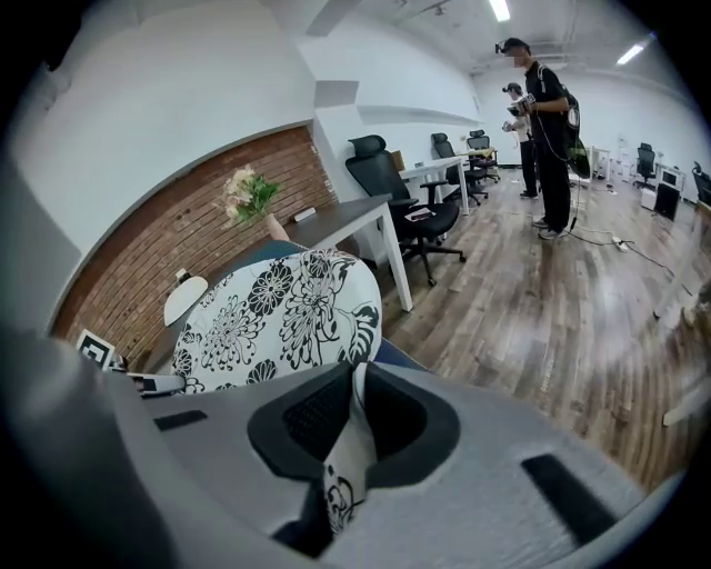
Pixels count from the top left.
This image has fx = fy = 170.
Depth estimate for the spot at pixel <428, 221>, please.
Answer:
About 41.1 in from the camera.
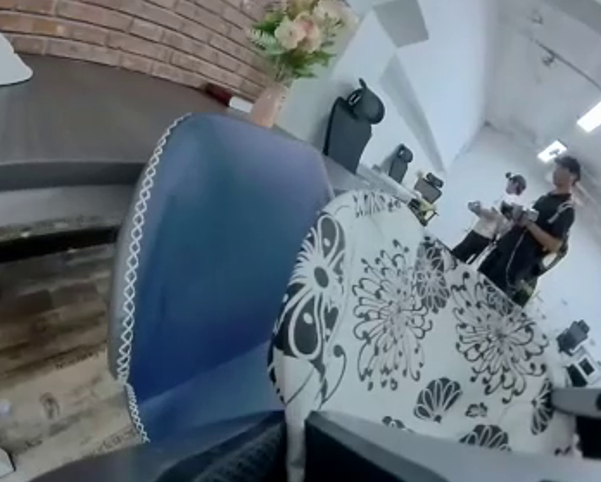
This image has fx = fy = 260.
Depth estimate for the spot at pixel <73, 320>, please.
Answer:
About 26.8 in from the camera.
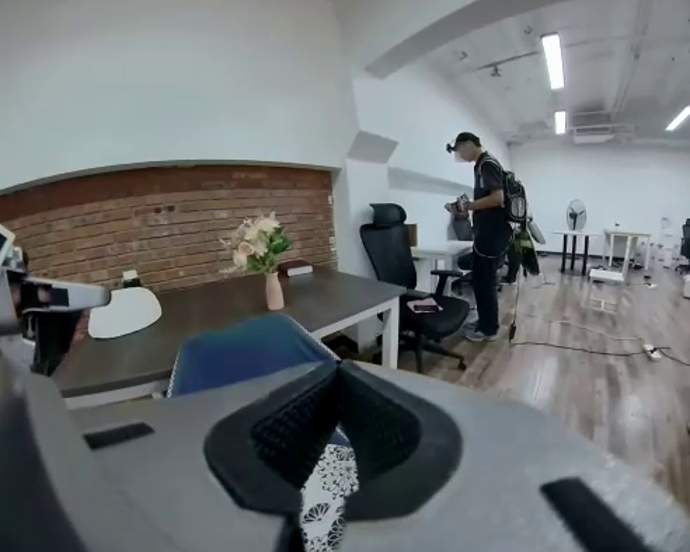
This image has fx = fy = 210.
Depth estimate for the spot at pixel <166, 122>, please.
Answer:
About 27.5 in from the camera.
